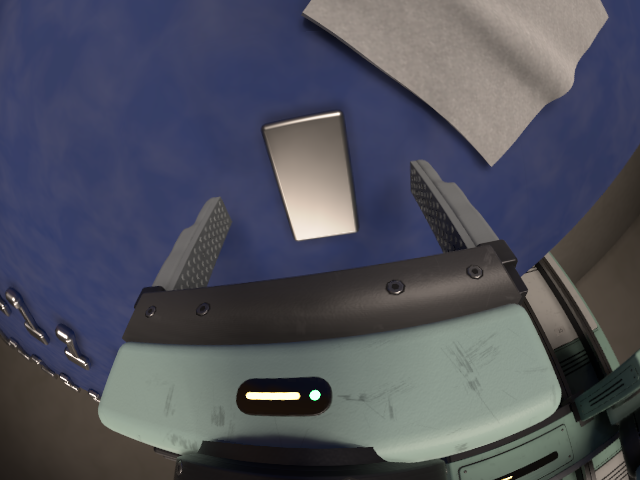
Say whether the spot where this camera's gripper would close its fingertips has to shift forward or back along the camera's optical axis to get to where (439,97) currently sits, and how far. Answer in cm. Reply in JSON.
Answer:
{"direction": "back", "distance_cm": 1.9}

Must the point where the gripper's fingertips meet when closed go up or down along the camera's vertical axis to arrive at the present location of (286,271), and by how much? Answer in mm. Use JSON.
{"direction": "down", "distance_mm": 55}

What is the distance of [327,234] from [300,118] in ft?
0.277

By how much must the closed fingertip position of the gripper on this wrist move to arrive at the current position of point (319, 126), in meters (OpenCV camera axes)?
(0.003, -0.037, -0.008)

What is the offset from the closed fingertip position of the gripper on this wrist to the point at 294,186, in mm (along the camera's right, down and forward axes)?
(-13, -6, 17)

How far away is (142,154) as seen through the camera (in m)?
0.154

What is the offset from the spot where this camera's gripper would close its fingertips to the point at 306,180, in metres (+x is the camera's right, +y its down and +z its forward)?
(-0.005, -0.010, 0.014)

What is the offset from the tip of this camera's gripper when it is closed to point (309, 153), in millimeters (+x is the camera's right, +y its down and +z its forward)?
(-3, -24, 3)

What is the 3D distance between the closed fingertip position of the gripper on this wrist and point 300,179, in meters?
0.019

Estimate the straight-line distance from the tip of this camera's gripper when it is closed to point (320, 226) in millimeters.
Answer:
41

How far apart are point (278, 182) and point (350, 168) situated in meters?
0.046

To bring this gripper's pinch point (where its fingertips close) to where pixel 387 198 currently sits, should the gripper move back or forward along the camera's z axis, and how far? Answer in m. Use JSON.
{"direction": "forward", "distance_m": 0.032}

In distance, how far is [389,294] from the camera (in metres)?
0.059

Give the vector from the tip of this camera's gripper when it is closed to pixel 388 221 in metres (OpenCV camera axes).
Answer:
(0.054, 0.014, 0.044)

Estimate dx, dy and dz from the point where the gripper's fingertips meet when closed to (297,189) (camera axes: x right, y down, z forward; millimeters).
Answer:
(-11, -5, 18)

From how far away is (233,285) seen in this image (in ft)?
0.233

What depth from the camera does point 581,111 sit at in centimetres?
12.3

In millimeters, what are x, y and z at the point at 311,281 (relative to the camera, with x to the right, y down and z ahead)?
(-2, 11, 67)

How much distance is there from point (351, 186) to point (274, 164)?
0.051 m

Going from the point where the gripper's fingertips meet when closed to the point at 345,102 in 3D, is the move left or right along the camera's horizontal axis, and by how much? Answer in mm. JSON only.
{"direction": "right", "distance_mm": 18}
